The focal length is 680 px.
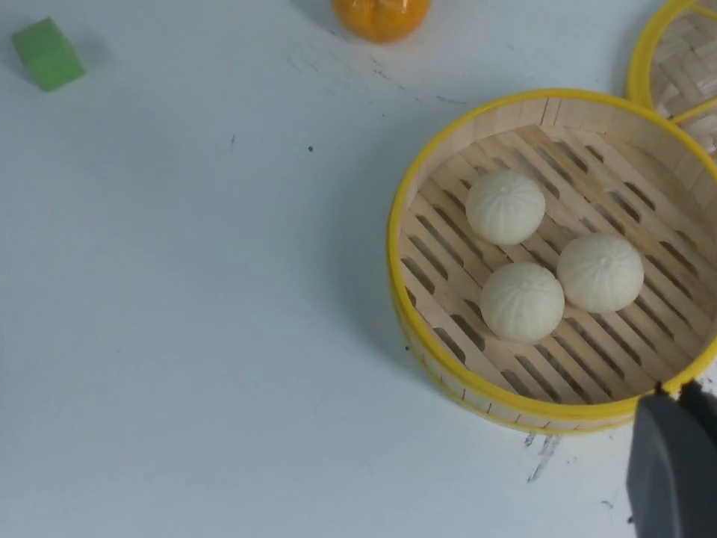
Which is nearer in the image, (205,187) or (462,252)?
(462,252)

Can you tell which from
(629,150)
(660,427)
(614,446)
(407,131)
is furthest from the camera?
(407,131)

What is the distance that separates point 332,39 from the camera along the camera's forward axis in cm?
61.7

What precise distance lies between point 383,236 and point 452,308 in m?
0.105

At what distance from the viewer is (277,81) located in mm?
607

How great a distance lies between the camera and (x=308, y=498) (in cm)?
44.2

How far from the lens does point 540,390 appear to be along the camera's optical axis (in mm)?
407

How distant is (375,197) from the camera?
536 millimetres

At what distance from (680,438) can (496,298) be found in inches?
12.72

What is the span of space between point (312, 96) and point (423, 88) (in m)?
0.096

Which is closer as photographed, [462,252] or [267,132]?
[462,252]

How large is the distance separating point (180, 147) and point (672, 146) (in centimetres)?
39.2

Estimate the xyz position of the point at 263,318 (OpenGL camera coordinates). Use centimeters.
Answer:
(-7.0, -3.7, -50.8)

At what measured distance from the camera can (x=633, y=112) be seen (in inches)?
17.51

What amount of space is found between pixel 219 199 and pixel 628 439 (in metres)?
0.359

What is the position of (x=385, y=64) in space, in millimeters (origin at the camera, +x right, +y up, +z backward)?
(23, 176, -589)

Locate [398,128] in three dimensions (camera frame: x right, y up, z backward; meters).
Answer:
(0.033, 0.115, -0.559)

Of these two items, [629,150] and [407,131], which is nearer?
[629,150]

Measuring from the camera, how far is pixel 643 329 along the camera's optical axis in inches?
16.22

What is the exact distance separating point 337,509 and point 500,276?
182 mm

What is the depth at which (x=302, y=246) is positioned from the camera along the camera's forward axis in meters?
0.529

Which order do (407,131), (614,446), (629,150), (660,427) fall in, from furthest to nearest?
1. (407,131)
2. (629,150)
3. (614,446)
4. (660,427)

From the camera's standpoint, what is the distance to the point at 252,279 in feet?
1.721
